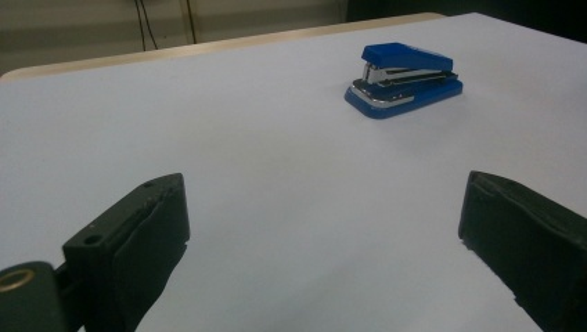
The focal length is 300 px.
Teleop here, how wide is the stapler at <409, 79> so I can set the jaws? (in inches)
2.6 in
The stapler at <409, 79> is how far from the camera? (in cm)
30.1 cm
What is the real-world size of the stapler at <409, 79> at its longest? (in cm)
11.5 cm
